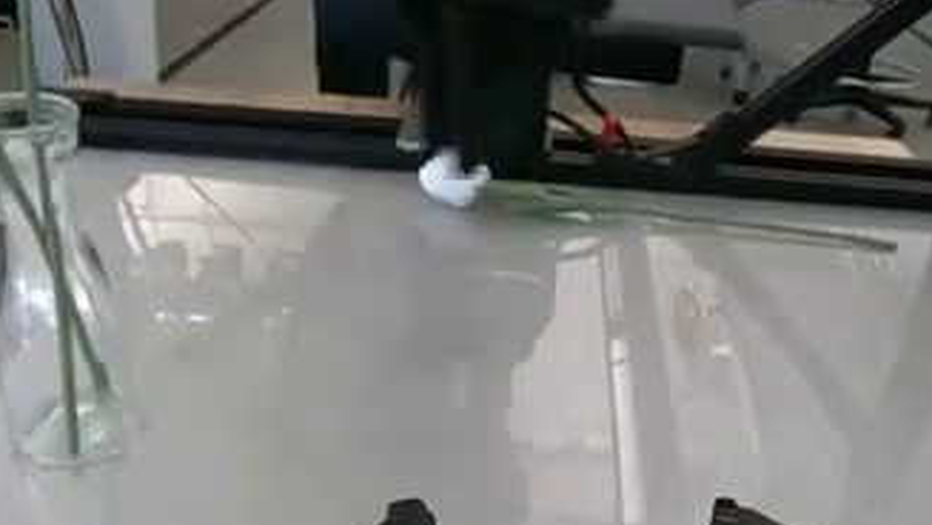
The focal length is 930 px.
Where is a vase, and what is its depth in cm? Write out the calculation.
Position in the image: (52, 326)
Endpoints: (5, 94), (81, 463)
Span in pixels = sqrt((81 - 5)**2 + (463 - 94)**2) = 377 px
Real span ~ 15.3 cm
Distance from the camera = focal length * real span / span in pixels = 930 * 15.3 / 377 = 37.7 cm
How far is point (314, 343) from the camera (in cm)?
48.6
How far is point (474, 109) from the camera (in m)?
0.430
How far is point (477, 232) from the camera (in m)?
0.613
